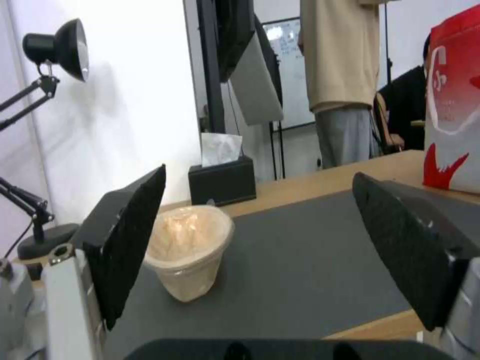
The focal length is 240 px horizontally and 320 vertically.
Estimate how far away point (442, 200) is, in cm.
52.2
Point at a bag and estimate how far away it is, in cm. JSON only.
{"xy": [452, 124], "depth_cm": 48.7}
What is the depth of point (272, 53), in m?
1.942
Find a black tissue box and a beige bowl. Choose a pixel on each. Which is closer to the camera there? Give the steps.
Black tissue box: at (225, 184), depth ≈ 73.7 cm
Beige bowl: at (190, 238), depth ≈ 46.6 cm
Comparison: 46.6 < 73.7
Closer: beige bowl
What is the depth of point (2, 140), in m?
0.765
